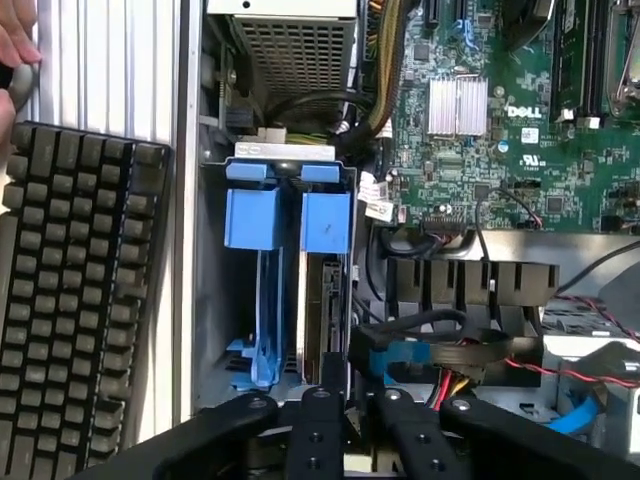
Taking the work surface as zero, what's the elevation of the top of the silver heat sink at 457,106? 2.5 centimetres.
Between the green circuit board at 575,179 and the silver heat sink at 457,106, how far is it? 11.2 centimetres.
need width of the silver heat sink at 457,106 4.4 centimetres.
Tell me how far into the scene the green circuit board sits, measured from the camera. 30.8 centimetres.
